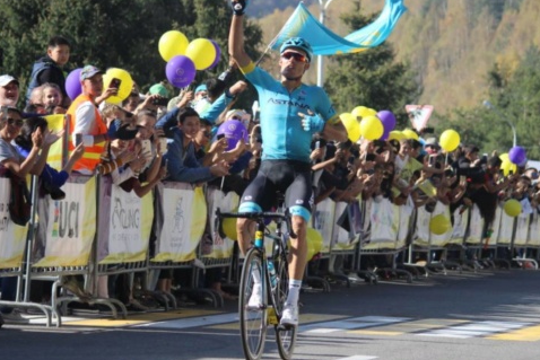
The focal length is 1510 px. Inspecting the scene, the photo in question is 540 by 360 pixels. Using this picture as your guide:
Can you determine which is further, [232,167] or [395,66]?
[395,66]

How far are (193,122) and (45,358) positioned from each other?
5.81 meters

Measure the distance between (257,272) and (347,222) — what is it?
36.1 ft

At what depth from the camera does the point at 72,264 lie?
44.7 feet

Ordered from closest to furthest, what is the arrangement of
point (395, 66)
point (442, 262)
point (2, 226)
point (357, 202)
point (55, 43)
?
point (2, 226)
point (55, 43)
point (357, 202)
point (442, 262)
point (395, 66)

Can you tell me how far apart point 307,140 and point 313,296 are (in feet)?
24.2

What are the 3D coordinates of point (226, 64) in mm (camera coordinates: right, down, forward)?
(-1708, -4526, 59466)

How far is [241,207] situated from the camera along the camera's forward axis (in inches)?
421

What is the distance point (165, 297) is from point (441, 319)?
107 inches

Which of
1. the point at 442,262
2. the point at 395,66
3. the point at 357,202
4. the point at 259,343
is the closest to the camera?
the point at 259,343

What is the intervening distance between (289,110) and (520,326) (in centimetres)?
452

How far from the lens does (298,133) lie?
10.9 m

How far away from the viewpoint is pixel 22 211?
12.6 metres

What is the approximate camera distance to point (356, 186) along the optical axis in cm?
2040

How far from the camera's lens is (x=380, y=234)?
23.0 meters

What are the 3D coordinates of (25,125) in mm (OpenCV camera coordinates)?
(-2057, -456, 12746)

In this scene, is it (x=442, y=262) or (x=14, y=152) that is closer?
(x=14, y=152)

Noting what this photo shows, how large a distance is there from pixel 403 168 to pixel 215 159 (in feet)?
28.4

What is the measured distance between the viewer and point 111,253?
1425 centimetres

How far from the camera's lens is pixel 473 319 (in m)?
15.1

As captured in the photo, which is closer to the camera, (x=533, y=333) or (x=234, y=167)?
(x=533, y=333)

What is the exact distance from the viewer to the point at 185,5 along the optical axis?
6557 centimetres

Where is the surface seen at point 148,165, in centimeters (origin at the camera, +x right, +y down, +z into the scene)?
(-117, -14, 1465)
